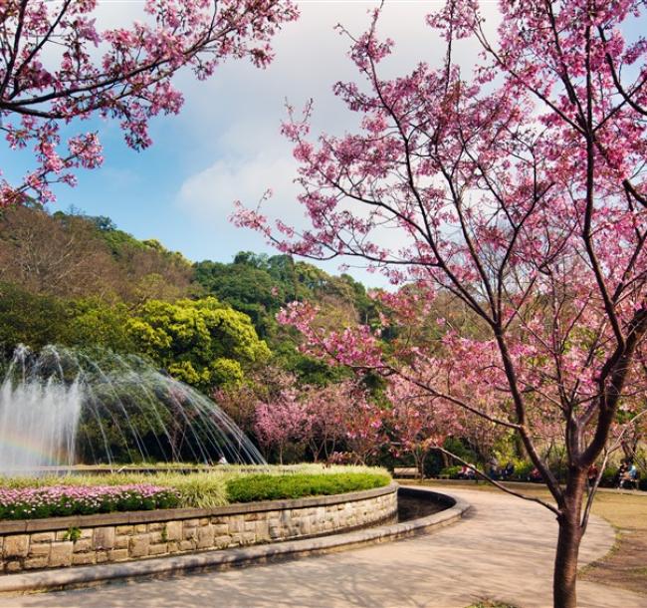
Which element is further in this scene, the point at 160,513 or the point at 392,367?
the point at 160,513

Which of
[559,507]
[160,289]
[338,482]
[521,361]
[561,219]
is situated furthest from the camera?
[160,289]

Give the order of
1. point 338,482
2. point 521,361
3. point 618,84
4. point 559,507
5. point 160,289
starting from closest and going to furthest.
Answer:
point 618,84, point 559,507, point 521,361, point 338,482, point 160,289

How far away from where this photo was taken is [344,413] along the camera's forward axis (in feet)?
24.6

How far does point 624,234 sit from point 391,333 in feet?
122

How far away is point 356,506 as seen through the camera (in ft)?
40.7

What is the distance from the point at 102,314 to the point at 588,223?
2847 centimetres

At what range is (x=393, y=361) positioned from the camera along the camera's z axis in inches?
287

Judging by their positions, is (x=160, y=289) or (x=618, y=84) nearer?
(x=618, y=84)

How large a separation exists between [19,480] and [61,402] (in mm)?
12291

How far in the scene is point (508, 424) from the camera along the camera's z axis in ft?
16.8

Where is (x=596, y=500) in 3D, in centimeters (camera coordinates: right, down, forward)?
(846, 609, 1772)

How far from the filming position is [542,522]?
1320 centimetres

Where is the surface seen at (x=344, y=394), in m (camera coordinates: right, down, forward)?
(1.19, 5.01, 31.78)

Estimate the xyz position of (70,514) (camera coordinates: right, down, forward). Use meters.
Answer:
(-3.45, 2.87, 7.79)

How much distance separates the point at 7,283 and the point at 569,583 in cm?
2906

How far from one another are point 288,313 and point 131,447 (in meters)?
26.9

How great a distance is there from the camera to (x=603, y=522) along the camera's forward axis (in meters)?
12.9

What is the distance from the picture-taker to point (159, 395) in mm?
28375

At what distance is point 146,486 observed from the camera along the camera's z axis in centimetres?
909

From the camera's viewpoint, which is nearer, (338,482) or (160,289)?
(338,482)

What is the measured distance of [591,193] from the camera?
4.18m

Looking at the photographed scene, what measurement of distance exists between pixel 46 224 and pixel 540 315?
127 feet
